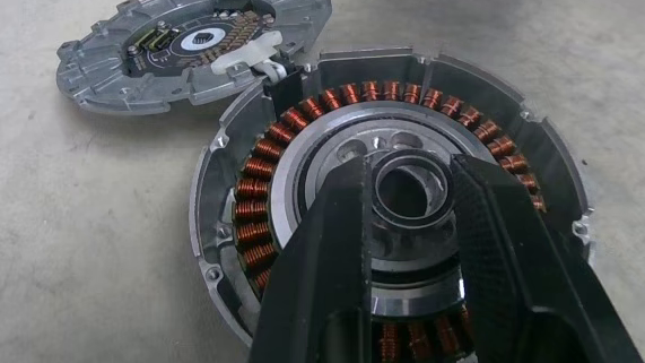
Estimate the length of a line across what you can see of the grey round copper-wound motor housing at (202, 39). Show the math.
Actual span ≈ 8.6 cm
Edges: (58, 84), (329, 1)
Span in pixels = √((329 − 58)² + (84 − 1)²) = 283 px
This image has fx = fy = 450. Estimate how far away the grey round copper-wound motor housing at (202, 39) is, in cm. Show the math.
Distance from the camera = focal length × actual span / span in pixels = 450 × 8.6 / 283 = 13.7 cm
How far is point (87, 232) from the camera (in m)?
0.119
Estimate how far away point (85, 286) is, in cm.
11.0
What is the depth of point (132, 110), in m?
0.117
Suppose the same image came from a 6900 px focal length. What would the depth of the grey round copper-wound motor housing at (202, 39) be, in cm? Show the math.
Distance from the camera = focal length × actual span / span in pixels = 6900 × 8.6 / 283 = 209.7 cm
